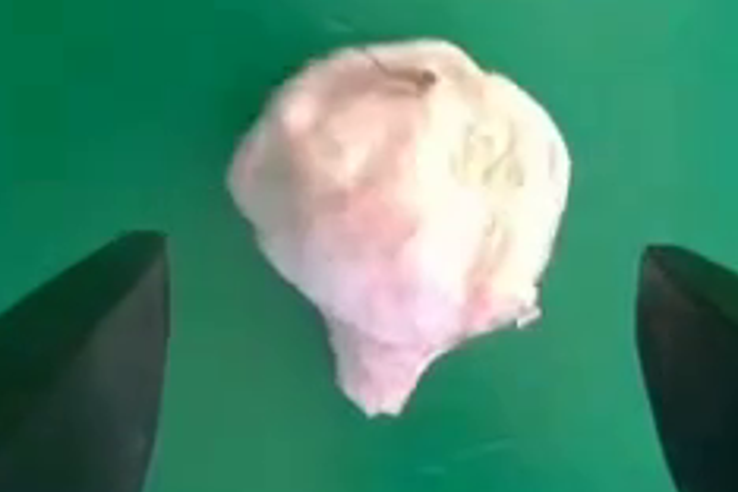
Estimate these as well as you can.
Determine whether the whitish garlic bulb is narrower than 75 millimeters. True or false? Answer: true
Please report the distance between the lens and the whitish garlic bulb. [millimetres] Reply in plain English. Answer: From where the picture was taken, the whitish garlic bulb is about 122 millimeters away.
